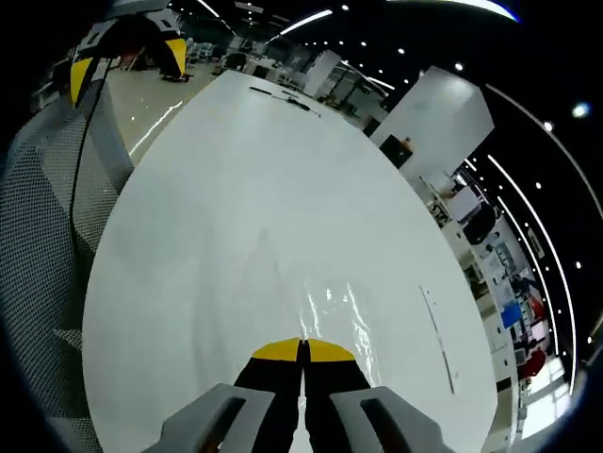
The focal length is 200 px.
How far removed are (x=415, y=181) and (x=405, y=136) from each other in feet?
2.034

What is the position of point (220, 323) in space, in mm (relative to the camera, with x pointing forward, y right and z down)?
(168, -78, 77)

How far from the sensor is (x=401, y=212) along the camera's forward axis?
640 millimetres

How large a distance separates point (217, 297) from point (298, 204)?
0.711 feet

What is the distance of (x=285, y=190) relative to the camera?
0.348 metres

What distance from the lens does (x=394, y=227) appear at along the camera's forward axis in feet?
1.688

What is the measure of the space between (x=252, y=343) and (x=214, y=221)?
151 millimetres

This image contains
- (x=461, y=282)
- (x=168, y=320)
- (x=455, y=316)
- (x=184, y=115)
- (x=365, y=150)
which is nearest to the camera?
(x=168, y=320)

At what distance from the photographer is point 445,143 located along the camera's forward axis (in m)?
1.846

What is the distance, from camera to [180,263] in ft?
0.585

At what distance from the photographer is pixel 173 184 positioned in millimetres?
227

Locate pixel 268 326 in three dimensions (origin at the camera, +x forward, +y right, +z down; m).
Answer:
(0.192, -0.034, 0.086)

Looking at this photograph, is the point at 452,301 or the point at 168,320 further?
the point at 452,301

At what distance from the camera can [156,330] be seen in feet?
0.422

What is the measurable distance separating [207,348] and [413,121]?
2.895 metres

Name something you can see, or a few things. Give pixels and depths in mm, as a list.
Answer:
- bag [335, 312]: 245 mm

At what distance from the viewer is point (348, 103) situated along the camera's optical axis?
14.147 ft

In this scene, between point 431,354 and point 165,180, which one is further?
point 431,354
